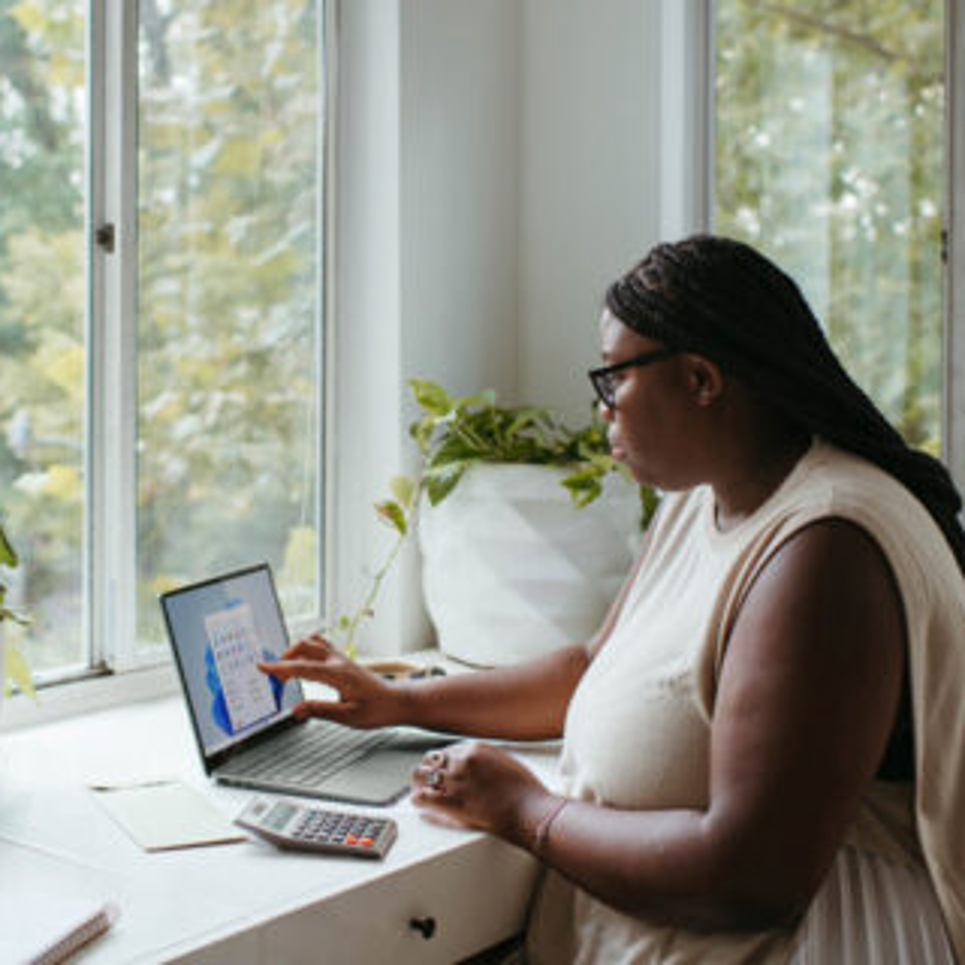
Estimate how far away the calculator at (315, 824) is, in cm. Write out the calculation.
Edges: (237, 814), (394, 843)
Real size ≈ 17.1 cm
Apparent size = √((394 - 237)² + (843 - 814)²) = 160 px
Focal length ≈ 1260 px
Distance = focal length × real size / apparent size = 1260 × 17.1 / 160 = 134.7 cm
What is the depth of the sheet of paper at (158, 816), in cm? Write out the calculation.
Edges: (88, 790), (246, 838)
Real size ≈ 18.8 cm
Apparent size = √((246 - 88)² + (838 - 790)²) = 165 px
Distance = focal length × real size / apparent size = 1260 × 18.8 / 165 = 143.6 cm
